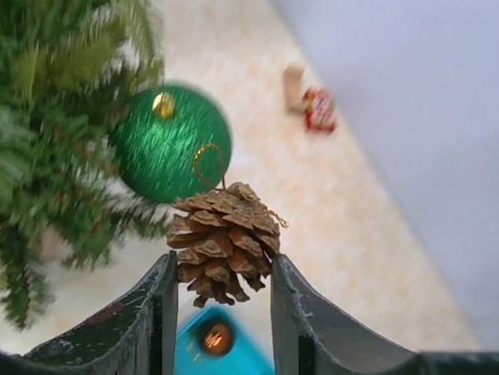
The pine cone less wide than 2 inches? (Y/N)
Y
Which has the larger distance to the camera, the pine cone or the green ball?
the green ball
